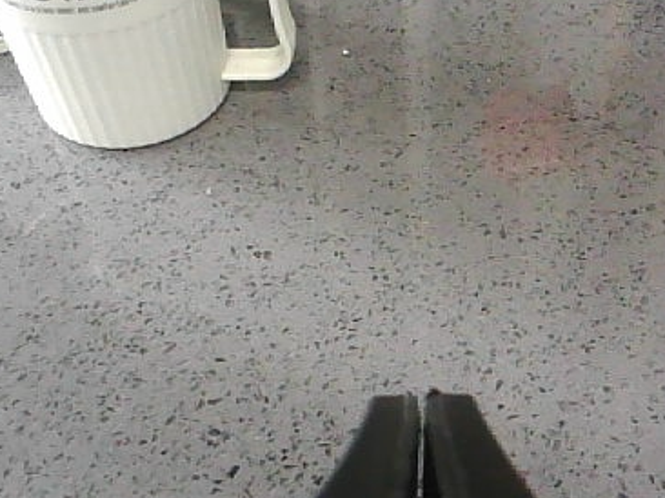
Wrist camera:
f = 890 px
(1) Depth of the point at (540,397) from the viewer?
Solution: approx. 26.6 cm
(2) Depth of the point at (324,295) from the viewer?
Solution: approx. 30.1 cm
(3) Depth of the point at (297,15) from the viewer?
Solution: approx. 41.4 cm
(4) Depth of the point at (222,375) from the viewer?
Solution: approx. 28.3 cm
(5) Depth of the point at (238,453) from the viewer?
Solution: approx. 26.4 cm
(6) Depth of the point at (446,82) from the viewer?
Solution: approx. 37.2 cm
